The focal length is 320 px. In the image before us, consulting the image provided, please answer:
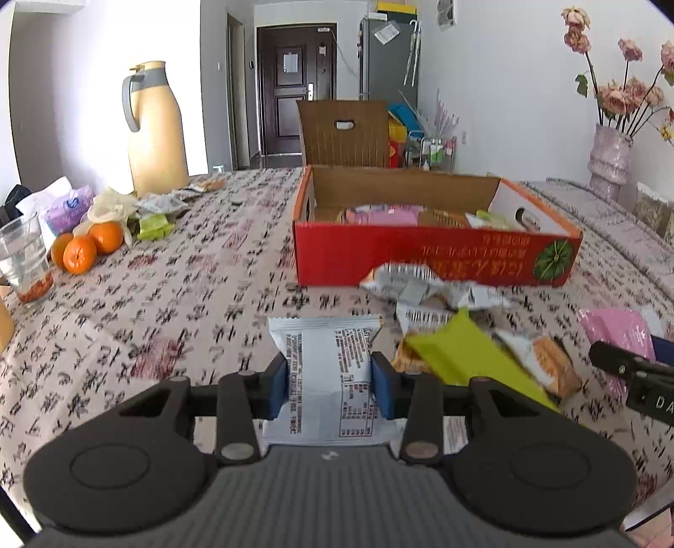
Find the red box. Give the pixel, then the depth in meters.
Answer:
(434, 257), 0.286 meters

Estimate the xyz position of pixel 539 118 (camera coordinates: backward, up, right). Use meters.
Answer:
(-0.979, 0.691, 0.878)

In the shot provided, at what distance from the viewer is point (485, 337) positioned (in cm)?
18.6

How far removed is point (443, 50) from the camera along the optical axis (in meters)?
1.807

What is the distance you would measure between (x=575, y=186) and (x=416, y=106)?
2.472 metres

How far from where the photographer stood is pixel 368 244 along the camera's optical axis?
279 mm

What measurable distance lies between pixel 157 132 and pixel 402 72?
9.209 feet

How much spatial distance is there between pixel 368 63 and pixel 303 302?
3.039 metres

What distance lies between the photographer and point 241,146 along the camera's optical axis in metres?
3.543

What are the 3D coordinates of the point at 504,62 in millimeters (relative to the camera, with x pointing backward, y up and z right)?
(-1117, 1109, 874)

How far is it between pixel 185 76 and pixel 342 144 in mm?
1959

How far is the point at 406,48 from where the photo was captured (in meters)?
2.336

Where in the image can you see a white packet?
[329,375]

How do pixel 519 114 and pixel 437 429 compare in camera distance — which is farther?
pixel 519 114

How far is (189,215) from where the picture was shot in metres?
0.481

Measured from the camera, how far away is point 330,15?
10.778 feet

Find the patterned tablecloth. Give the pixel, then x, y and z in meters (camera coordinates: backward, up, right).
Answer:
(169, 304), at (-0.284, -0.022, -0.161)

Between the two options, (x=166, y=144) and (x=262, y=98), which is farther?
(x=262, y=98)

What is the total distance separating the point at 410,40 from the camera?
2.287 m
